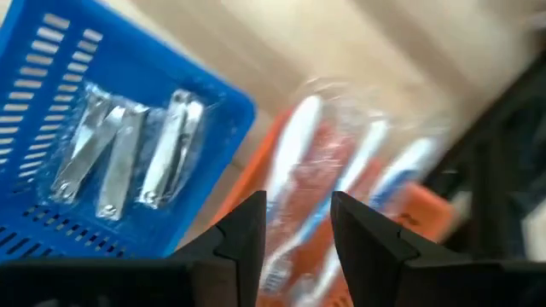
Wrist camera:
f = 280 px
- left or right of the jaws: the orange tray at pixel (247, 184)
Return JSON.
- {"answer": "left"}
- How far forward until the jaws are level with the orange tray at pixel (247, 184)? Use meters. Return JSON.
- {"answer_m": 0.032}
